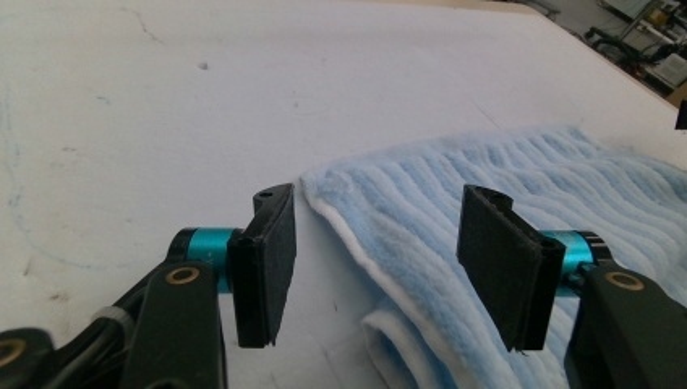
How far is pixel (567, 143) to pixel (545, 83) in inches? 4.6 inches
How far is pixel (80, 203) to pixel (426, 80) in inches? 9.5 inches
How far is pixel (469, 20) to pixel (572, 44) in inches? 7.0 inches
Distance of pixel (426, 80) from the lens in inches? 11.0 inches
